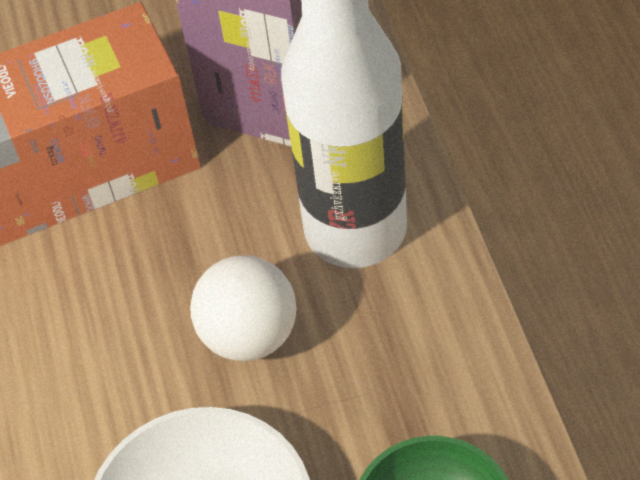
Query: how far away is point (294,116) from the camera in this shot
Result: 71.8 cm
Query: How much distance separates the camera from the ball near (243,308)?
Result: 74.4 cm
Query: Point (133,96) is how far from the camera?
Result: 78.6 cm
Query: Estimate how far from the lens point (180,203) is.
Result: 84.8 cm
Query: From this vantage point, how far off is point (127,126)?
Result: 80.3 cm
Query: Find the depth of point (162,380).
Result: 78.4 cm
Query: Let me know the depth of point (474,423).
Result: 75.7 cm
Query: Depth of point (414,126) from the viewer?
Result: 86.7 cm
